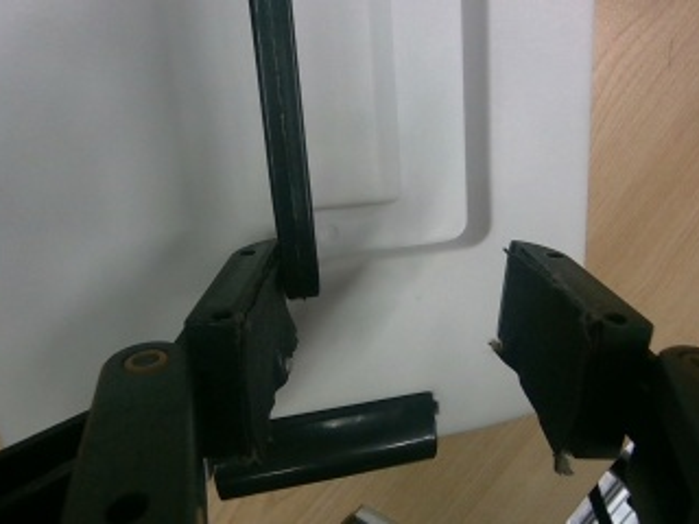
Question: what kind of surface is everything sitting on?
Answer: a light wood-grain tabletop

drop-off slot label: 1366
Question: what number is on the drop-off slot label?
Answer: the drop-off slot label is 1366.

Question: Measure how much further back the spot at column 357, row 352 is relative to the spot at column 105, row 164.
Answer: 2.1 centimeters

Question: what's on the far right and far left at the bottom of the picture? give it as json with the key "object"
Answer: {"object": "gripper fingers"}

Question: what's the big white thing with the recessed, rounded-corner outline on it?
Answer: it looks like a white plastic panel, maybe a lid or the base of a bin.

Question: I need the actual distance from the spot at column 105, row 164 to the spot at column 669, row 496, not the on-screen one.
Answer: 13.4 centimeters

Question: How far off is the spot at column 127, row 367 from the spot at column 282, row 140?
Answer: 4.8 centimeters

